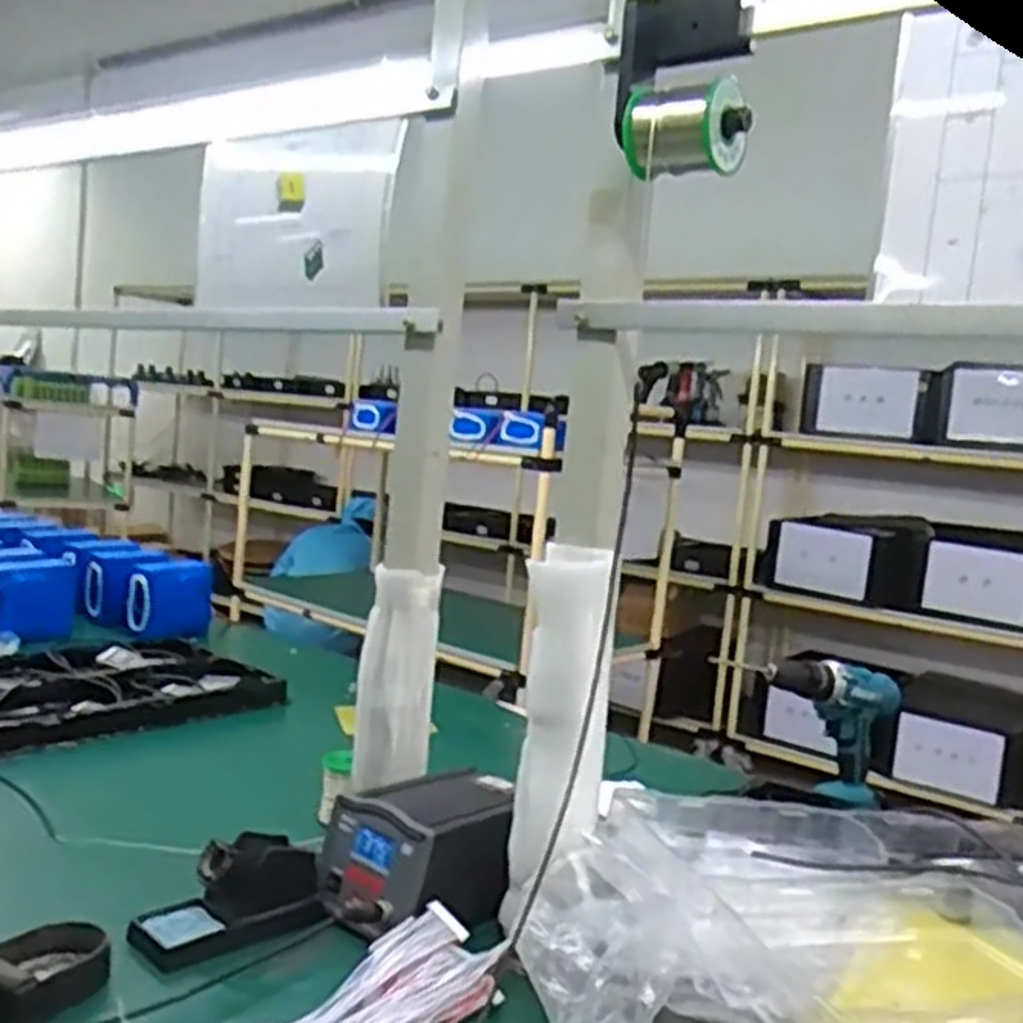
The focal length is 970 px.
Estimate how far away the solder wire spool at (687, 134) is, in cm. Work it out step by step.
Edge pixels: (620, 125), (753, 125)
True size: about 10.2 cm
Size in the image = 753 - 620 = 133 px
Depth = focal length * true size / size in the image = 970 * 10.2 / 133 = 74.4 cm
